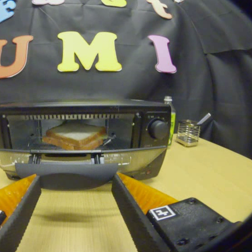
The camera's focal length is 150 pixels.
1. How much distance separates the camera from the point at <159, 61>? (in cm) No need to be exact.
78 centimeters.
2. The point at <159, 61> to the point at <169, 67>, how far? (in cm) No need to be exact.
8 centimeters.
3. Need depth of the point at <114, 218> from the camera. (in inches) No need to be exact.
7 inches.
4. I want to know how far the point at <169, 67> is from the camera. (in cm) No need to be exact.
81 centimeters.
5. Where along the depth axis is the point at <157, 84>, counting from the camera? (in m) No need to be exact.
0.79 meters.
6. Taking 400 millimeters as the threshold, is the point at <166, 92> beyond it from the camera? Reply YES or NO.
YES.
